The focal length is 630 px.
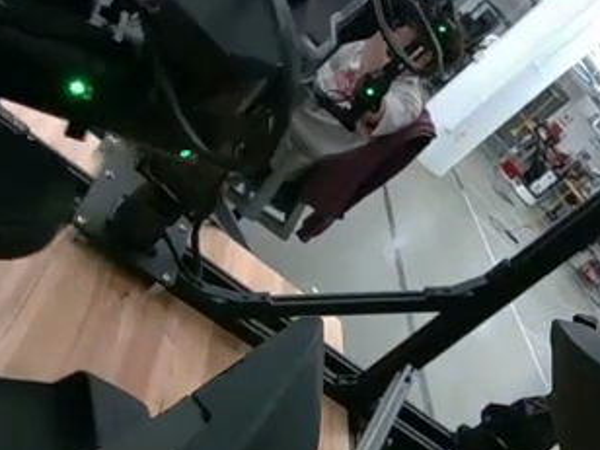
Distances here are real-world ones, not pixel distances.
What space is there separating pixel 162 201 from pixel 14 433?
0.295 metres

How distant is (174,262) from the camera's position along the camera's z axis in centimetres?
74.4

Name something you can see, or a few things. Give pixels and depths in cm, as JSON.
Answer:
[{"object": "table", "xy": [182, 337], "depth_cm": 71.1}]

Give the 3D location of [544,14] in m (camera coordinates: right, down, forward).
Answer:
(1.951, -1.687, 4.857)

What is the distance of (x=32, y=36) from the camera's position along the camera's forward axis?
326 mm

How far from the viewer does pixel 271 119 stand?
349mm

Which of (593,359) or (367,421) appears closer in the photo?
(593,359)

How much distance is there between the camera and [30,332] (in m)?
0.576

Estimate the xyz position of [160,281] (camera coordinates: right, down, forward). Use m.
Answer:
(-0.151, 0.063, 0.723)

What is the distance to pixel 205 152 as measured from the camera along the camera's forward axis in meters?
0.361

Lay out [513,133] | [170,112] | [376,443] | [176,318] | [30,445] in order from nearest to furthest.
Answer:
[170,112] → [30,445] → [176,318] → [376,443] → [513,133]

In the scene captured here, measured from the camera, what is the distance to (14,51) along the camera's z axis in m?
0.328

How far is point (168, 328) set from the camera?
27.78 inches

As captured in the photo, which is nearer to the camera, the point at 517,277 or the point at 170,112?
the point at 170,112

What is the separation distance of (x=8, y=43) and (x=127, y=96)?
0.057 metres

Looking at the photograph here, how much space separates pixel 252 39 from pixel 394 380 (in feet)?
1.972

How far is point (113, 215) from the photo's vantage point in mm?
721

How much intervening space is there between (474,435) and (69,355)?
2.047ft
